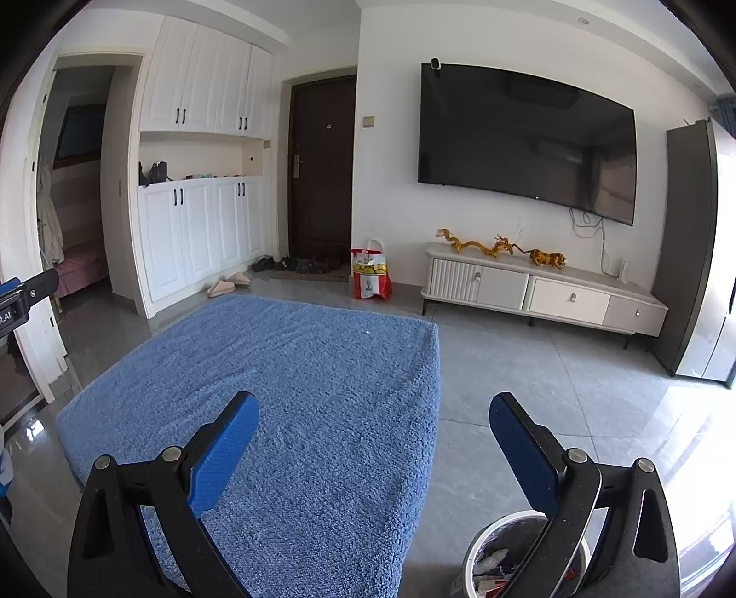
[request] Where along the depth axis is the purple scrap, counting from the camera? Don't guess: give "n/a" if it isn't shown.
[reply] n/a
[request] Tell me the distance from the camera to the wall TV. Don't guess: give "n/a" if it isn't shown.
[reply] About 134 centimeters.
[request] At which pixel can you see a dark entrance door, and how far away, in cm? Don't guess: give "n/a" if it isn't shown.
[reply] [322, 170], 253 centimeters
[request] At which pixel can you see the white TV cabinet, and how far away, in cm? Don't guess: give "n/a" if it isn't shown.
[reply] [543, 290], 145 centimeters
